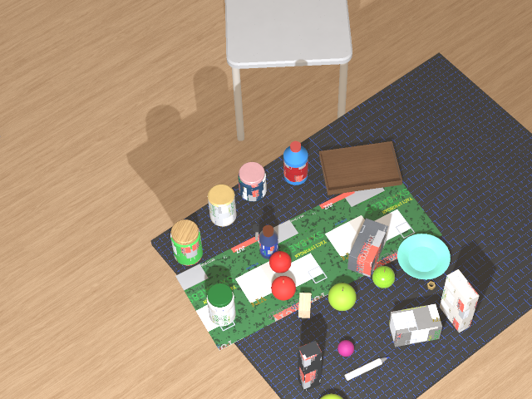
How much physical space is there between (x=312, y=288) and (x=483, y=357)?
38.91 inches

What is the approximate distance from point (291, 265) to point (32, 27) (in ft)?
6.725

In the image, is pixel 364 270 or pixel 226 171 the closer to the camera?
pixel 364 270

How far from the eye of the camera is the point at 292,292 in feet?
9.443

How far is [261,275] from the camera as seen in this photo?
2957mm

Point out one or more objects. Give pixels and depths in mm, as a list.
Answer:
- can (222, 204): 2954 mm
- ball (346, 348): 2791 mm

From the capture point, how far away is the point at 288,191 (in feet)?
10.181

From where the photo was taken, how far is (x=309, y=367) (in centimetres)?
266.3

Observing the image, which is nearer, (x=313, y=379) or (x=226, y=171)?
(x=313, y=379)

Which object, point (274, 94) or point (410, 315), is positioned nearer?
point (410, 315)

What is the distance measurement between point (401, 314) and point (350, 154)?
569mm

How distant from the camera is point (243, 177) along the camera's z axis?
9.892 feet

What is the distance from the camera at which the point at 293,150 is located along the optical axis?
300.4cm

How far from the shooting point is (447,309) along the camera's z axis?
2849mm

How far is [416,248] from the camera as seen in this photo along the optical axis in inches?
117.58

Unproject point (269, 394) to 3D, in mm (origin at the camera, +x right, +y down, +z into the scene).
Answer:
(12, 643, 3605)

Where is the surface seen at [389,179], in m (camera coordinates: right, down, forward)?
(0.352, -0.058, 3.113)

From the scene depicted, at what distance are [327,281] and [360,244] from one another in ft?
0.444
